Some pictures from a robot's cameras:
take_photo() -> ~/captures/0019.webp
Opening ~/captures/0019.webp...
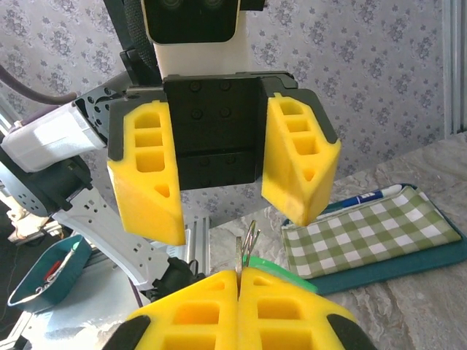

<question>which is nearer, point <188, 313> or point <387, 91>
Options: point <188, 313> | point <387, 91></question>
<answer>point <188, 313></answer>
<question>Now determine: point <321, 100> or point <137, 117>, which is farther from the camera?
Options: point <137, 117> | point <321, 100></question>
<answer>point <321, 100></answer>
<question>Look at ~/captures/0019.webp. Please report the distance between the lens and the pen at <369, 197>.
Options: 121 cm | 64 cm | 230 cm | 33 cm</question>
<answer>64 cm</answer>
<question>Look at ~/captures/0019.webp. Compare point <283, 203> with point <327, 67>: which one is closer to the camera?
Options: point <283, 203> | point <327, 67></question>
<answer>point <283, 203></answer>
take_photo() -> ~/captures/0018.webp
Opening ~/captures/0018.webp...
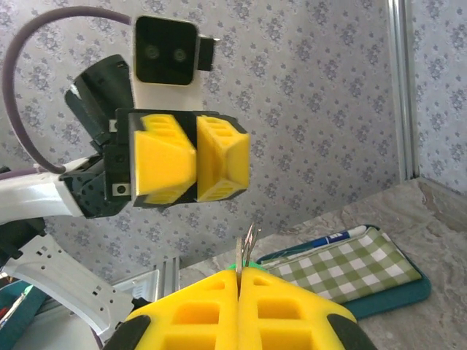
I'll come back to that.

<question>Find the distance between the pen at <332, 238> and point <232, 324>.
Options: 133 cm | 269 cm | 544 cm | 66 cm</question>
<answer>66 cm</answer>
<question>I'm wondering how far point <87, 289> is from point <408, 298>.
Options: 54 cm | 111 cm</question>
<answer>54 cm</answer>
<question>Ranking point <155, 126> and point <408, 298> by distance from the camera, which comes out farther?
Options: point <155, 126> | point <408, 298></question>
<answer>point <408, 298></answer>
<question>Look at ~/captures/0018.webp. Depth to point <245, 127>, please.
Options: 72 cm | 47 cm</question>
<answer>72 cm</answer>
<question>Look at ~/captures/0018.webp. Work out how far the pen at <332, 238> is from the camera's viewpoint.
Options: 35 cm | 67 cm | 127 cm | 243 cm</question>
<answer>67 cm</answer>
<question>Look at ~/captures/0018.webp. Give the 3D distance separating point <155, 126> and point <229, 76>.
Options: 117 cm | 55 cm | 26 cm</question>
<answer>55 cm</answer>
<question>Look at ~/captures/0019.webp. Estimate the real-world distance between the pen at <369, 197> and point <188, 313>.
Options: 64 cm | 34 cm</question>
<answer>64 cm</answer>
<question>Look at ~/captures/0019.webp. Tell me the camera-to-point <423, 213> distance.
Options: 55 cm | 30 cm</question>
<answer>55 cm</answer>
